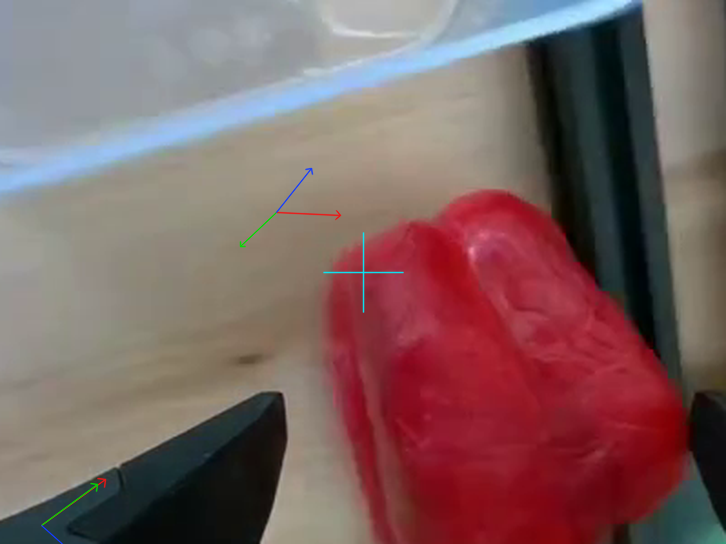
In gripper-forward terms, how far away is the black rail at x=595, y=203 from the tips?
0.053 metres
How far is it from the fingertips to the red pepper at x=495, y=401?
0.007 metres
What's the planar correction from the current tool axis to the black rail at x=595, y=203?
0.027 metres right / 0.033 metres up
